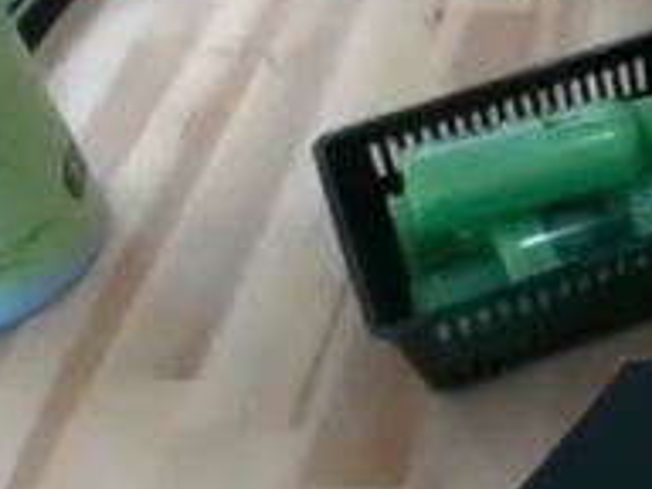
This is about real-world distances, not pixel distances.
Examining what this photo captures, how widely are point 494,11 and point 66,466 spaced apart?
30.2 centimetres

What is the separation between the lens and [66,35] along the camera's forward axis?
66.1 centimetres

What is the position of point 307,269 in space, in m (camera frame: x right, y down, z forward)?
(-0.005, 0.010, 0.458)

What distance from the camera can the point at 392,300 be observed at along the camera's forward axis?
37.6 cm

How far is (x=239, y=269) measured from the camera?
469mm

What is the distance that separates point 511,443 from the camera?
0.365 m

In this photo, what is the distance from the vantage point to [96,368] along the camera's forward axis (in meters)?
0.450

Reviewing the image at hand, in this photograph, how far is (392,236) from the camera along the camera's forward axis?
41.7 centimetres

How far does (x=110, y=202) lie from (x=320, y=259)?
0.118 m

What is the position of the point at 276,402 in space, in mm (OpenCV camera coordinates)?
(-16, 57, 411)

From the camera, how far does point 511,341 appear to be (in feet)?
1.204

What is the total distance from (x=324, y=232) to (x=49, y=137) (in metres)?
0.114

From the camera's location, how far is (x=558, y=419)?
14.40 inches

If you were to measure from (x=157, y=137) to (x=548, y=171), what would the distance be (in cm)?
25.3

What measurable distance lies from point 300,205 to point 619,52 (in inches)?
6.03

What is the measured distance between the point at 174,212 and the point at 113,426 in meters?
0.118

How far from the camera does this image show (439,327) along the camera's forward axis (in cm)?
34.8

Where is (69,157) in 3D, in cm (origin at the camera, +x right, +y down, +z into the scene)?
(-10.2, -3.6, 48.7)

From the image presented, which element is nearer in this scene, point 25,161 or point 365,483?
point 365,483
